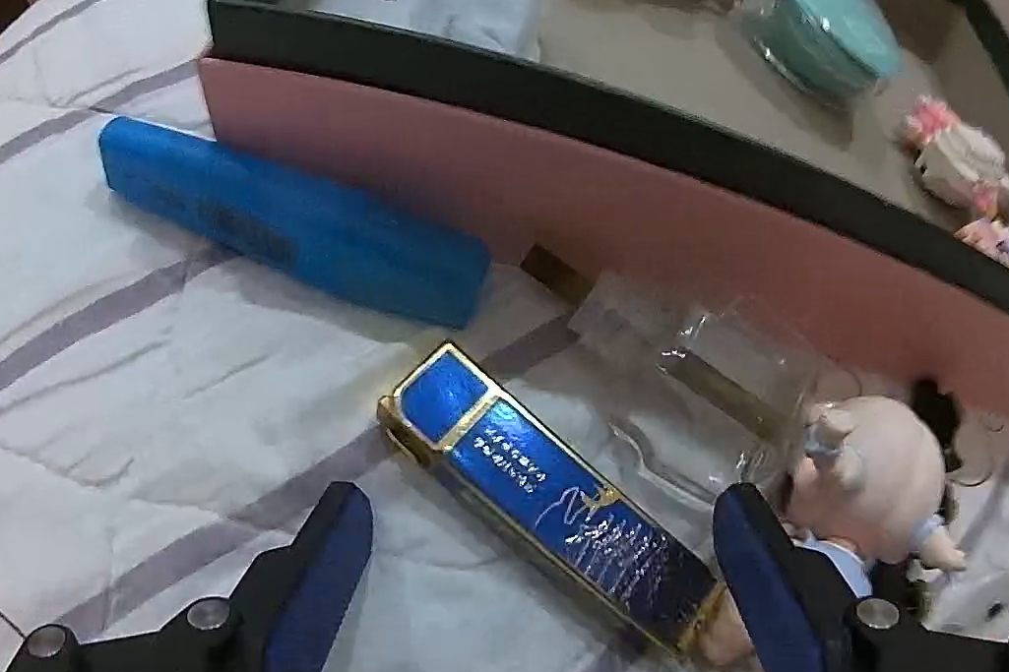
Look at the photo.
Operator: Set the gripper width for the blue-and-gold box: how wide is it? [cm] Tell me briefly.
Robot: Maybe 2.0 centimeters.
